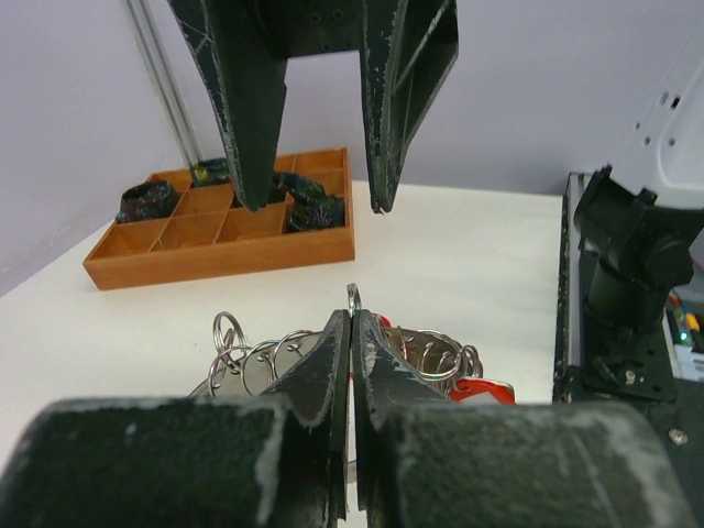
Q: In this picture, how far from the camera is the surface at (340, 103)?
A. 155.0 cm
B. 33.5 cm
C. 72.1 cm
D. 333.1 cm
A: C.
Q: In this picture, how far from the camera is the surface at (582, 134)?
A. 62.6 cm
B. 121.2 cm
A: A.
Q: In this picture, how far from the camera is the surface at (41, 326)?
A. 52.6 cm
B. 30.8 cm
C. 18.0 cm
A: A.
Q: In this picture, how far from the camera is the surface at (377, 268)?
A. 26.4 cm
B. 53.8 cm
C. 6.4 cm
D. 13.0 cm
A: B.
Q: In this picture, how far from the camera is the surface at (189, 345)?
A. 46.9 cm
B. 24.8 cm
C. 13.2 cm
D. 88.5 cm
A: A.
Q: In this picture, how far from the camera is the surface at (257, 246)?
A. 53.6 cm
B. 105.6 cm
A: A.
